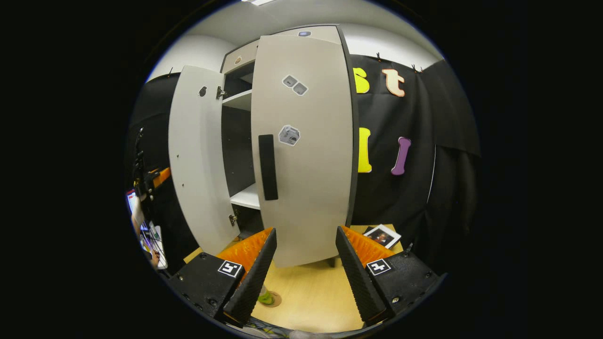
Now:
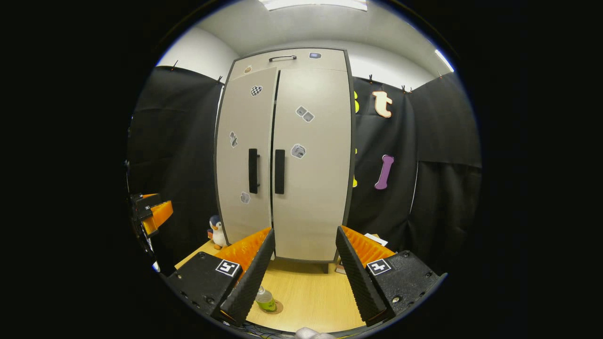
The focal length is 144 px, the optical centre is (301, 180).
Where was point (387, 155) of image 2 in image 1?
[403, 137]
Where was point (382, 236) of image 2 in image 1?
[398, 226]
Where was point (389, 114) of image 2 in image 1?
[402, 93]
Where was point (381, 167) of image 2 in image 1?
[397, 150]
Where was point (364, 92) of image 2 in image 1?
[373, 69]
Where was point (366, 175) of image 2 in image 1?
[381, 159]
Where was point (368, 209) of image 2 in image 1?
[383, 197]
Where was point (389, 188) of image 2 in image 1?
[407, 174]
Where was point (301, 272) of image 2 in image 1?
[306, 264]
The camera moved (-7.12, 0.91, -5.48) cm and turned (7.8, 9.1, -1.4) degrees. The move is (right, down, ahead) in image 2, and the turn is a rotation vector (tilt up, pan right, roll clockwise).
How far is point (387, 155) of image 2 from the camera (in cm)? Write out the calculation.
Same point in image 1: (403, 137)
Lens distortion: too large to triangulate
Depth by eye: about 87.0 cm
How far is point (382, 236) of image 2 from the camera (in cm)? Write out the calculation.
Same point in image 1: (398, 226)
Lens distortion: too large to triangulate
Depth by eye: about 94.2 cm
